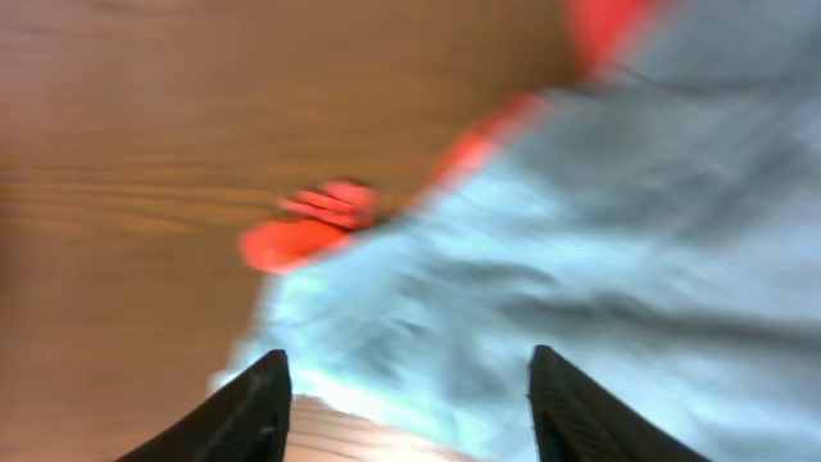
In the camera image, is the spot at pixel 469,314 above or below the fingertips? In the camera image, the spot at pixel 469,314 is above the fingertips.
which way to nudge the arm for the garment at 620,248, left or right I'm going with right.
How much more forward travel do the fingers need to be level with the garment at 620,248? It's 15.5 cm.
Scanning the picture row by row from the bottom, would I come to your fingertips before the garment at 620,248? Yes.
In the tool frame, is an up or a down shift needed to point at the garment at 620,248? It's down.
